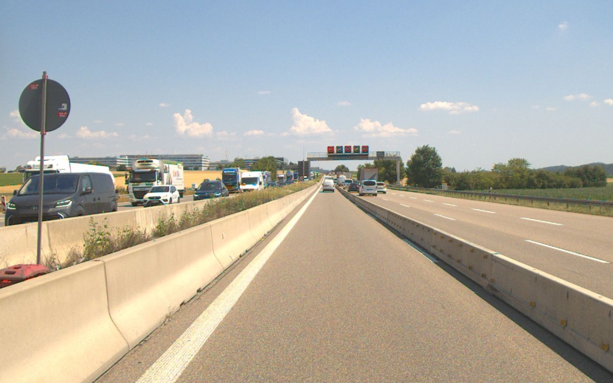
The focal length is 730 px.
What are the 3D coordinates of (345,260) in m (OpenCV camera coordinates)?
(0.78, 1.32, 14.57)

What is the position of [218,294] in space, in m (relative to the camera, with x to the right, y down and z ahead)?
(-1.20, 1.34, 9.97)

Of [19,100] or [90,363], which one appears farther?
[19,100]

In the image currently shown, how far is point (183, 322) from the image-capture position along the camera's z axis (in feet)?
26.7

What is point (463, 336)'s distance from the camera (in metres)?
7.30

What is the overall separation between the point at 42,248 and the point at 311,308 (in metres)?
6.14

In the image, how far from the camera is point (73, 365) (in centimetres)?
533

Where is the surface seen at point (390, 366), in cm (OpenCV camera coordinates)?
(70, 140, 606)

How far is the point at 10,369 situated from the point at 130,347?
6.91 ft

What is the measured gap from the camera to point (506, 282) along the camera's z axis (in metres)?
9.75

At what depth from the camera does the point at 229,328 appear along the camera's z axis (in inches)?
303

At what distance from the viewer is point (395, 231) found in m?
23.3

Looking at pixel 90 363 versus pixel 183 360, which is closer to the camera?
pixel 90 363

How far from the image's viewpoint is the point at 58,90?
10847 mm

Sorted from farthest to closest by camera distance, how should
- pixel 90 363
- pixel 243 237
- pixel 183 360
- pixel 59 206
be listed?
pixel 59 206
pixel 243 237
pixel 183 360
pixel 90 363

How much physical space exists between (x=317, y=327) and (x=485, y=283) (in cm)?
409

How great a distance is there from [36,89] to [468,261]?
24.4 ft

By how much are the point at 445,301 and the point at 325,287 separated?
1891 millimetres

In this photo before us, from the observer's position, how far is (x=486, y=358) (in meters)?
6.44

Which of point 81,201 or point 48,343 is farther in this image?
point 81,201

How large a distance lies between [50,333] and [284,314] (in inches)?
147

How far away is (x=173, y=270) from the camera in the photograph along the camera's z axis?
9.18m

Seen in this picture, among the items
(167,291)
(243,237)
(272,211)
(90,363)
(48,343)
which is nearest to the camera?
(48,343)
